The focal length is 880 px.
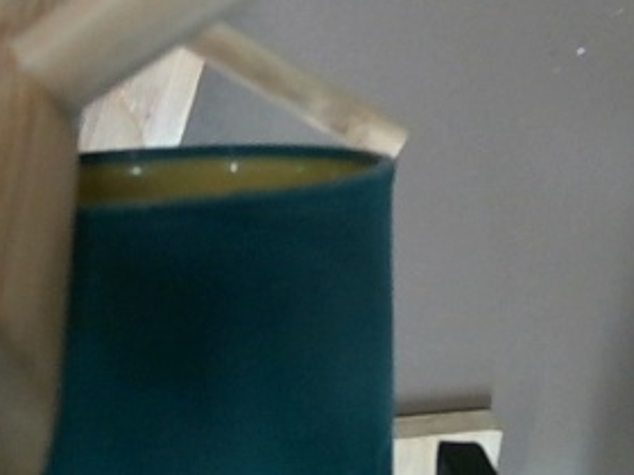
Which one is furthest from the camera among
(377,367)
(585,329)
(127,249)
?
(585,329)

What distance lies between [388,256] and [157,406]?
3.9 centimetres

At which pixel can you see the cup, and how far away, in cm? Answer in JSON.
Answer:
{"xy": [225, 401], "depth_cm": 9.6}

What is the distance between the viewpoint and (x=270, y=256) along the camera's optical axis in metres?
0.094

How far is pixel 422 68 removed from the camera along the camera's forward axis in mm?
362

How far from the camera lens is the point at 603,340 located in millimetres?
453

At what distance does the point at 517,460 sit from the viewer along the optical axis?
48.1cm

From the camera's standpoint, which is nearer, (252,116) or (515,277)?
(252,116)

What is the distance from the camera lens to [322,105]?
19.1 cm

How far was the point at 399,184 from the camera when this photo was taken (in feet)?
1.269

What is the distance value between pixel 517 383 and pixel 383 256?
359 mm

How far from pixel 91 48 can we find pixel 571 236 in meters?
0.368

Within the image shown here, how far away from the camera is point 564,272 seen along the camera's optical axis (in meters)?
0.428

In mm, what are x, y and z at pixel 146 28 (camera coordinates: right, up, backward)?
(-15, 18, -75)

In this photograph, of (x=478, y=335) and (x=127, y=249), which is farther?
(x=478, y=335)

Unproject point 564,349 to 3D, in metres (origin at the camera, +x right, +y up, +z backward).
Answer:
(0.120, -0.054, -0.450)

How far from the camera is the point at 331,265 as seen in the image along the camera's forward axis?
0.102 m

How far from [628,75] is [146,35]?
34.5cm
